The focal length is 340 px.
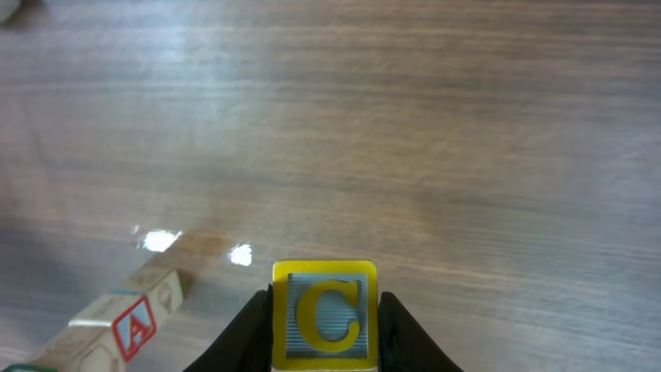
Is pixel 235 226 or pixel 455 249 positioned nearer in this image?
pixel 455 249

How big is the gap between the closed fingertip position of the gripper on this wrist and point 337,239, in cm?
11.4

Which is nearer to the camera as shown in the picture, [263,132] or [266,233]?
[263,132]

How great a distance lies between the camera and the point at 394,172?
0.617 ft

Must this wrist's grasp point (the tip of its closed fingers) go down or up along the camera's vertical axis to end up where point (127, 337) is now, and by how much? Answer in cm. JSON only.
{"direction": "down", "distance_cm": 5.5}

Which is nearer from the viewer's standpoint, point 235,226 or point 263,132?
point 263,132

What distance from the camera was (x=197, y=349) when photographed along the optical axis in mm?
263

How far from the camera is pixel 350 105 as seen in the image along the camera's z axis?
182 mm

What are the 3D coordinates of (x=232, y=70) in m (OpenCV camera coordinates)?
(-0.053, -0.064, 0.188)

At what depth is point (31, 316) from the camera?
0.290m

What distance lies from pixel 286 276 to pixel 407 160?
11.7 cm

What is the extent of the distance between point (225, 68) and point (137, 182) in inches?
3.97

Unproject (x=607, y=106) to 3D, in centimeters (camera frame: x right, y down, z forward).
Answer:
(13.4, -3.7, 15.9)

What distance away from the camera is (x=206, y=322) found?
0.252m

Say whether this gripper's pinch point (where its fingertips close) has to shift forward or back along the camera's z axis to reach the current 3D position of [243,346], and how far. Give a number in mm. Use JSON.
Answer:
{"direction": "back", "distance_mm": 31}

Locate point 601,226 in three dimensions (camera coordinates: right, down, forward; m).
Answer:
(0.145, 0.022, 0.176)

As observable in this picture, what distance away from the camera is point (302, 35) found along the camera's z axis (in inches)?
6.89

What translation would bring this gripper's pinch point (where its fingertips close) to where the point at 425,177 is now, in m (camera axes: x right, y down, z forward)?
(0.054, -0.039, 0.091)

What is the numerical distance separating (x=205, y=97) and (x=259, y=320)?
157mm

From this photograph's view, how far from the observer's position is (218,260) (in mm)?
231

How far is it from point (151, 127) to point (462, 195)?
191mm

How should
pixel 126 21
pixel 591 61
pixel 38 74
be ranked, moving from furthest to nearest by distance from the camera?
pixel 38 74 > pixel 126 21 > pixel 591 61

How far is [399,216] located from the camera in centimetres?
19.6

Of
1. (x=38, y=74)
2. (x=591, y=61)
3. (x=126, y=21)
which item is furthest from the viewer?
(x=38, y=74)

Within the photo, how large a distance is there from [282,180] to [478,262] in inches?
4.95

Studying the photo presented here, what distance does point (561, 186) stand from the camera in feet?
0.570

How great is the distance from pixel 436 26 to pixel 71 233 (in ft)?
0.933
